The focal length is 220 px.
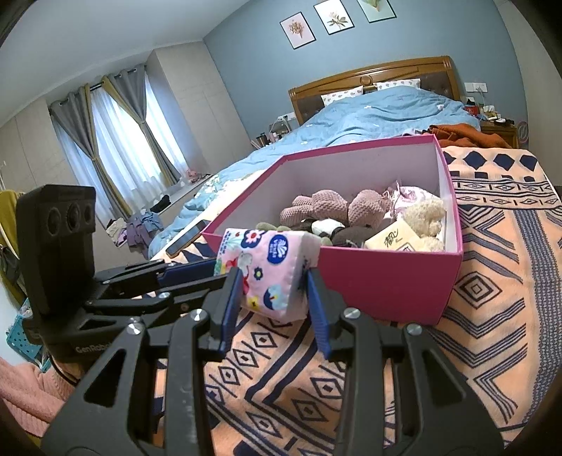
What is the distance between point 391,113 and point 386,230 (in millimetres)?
1464

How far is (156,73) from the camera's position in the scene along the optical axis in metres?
2.00

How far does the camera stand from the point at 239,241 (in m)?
0.15

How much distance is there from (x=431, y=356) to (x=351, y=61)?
7.699 feet

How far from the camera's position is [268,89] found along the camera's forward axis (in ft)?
7.67

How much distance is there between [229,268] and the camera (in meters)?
0.14

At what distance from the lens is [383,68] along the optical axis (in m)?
1.42

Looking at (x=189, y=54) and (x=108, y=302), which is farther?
(x=189, y=54)

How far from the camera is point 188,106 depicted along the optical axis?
228.4 centimetres

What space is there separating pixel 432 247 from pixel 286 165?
318 mm

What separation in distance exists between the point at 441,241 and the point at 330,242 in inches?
5.34

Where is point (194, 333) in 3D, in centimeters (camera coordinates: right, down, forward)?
(-2.8, 4.2, 6.7)

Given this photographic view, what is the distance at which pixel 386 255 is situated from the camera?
0.13 metres

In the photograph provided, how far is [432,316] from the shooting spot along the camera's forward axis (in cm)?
14.2

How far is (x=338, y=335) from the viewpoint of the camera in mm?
70

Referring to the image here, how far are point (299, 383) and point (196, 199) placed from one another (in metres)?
1.20

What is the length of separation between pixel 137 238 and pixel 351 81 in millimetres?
2617

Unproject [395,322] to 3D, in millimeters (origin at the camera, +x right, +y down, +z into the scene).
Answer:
(126, 105, 176)

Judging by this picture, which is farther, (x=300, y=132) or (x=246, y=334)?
(x=300, y=132)

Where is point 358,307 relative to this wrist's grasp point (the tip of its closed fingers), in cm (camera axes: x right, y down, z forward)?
(8.6, 5.2, 6.3)

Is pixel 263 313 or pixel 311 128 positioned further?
pixel 311 128

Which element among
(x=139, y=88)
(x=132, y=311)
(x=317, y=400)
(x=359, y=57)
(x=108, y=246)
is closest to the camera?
(x=132, y=311)

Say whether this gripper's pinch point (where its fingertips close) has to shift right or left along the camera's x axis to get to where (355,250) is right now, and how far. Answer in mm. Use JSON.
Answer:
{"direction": "right", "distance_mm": 59}

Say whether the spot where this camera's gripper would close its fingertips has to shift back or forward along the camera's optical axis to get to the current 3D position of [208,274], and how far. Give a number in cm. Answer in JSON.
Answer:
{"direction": "forward", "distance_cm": 3.5}

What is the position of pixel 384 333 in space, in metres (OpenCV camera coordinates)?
(0.042, 0.043, 0.065)

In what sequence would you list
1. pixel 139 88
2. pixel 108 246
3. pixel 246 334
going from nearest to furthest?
pixel 246 334 < pixel 108 246 < pixel 139 88

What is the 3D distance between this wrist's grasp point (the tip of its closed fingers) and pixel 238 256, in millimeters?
29
